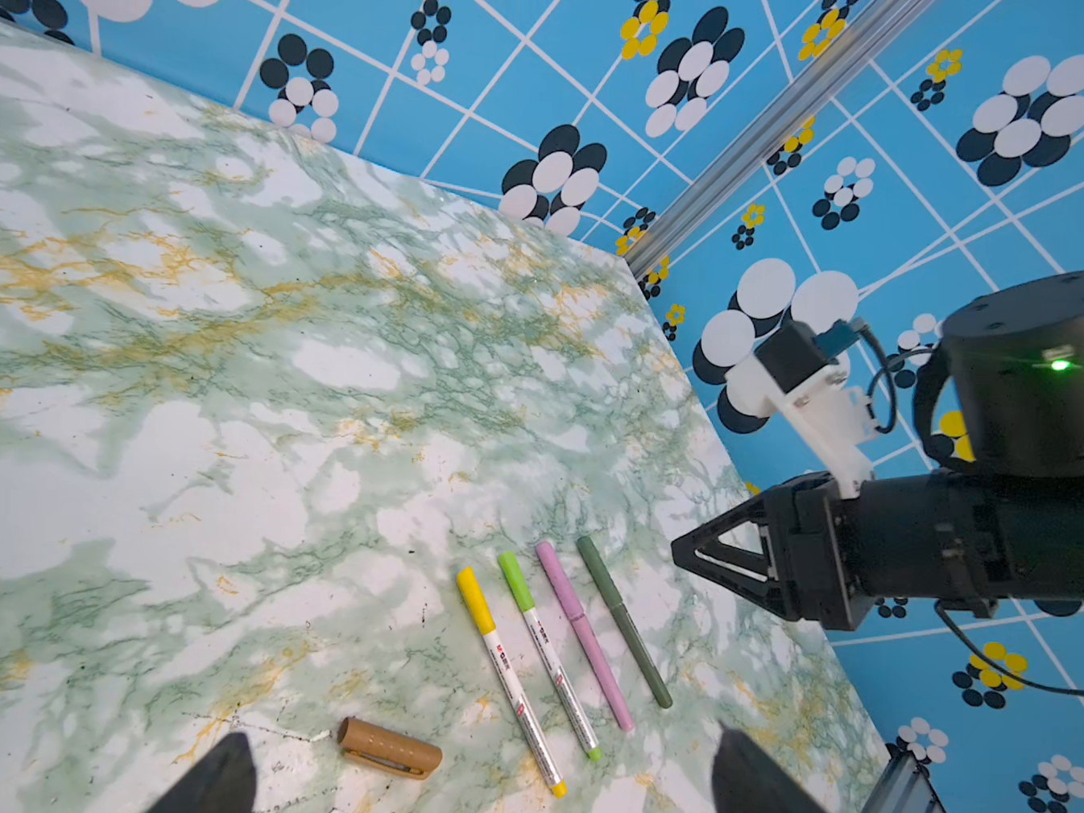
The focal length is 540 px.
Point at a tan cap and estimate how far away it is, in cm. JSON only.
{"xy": [370, 742], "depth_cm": 27.4}
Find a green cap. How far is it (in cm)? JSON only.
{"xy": [509, 558], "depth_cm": 39.2}
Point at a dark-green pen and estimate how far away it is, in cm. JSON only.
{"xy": [585, 541], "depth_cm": 45.4}
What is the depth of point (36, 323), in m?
0.283
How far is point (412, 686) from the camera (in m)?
0.313
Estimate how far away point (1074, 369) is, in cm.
19.3
